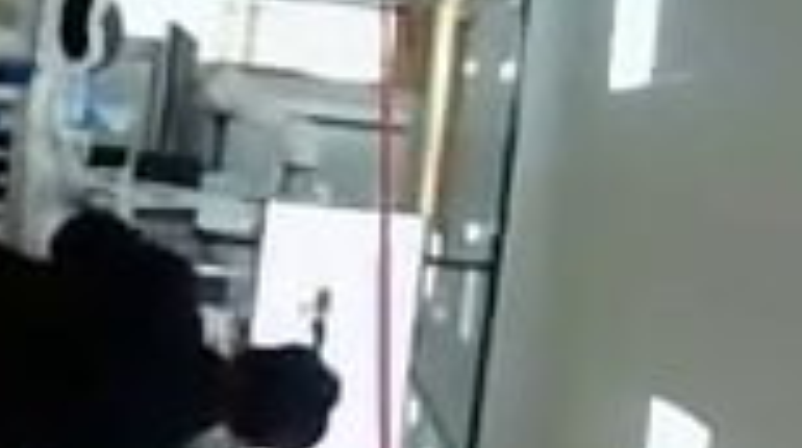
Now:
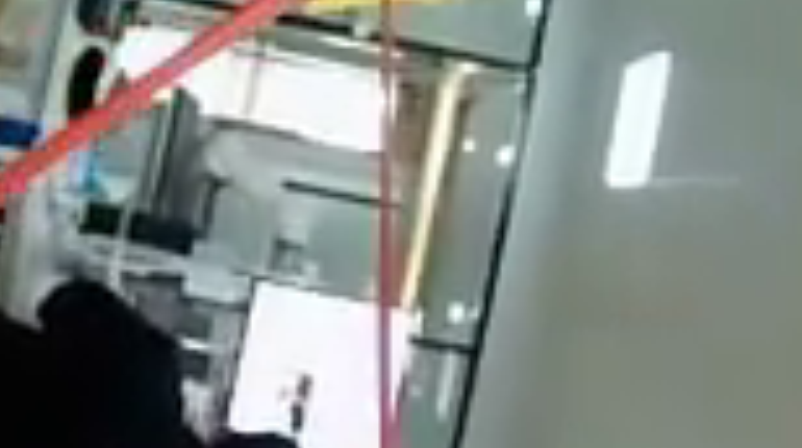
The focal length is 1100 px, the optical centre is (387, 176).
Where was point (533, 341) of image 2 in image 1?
[550, 249]
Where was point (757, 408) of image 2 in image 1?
[777, 294]
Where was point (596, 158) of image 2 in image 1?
[597, 65]
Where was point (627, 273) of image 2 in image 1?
[637, 173]
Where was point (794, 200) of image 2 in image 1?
[796, 83]
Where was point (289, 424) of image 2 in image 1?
[310, 336]
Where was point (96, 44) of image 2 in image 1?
out of view
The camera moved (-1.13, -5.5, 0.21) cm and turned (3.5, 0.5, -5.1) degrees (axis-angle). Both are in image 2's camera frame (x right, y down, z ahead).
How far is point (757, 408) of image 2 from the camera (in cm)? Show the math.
Same point in image 1: (777, 294)
Lens distortion: too large to triangulate
Depth by eye ≈ 310.5 cm
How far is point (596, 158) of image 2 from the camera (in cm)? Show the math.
Same point in image 1: (597, 65)
Lens distortion: small
Corrected for the turn = (597, 65) rotated by (-3.5, -0.5, 5.1) degrees = (592, 151)
Disparity in y = 151 - 158 = -7 px, too small to triangulate
Depth by eye ≈ 548.6 cm
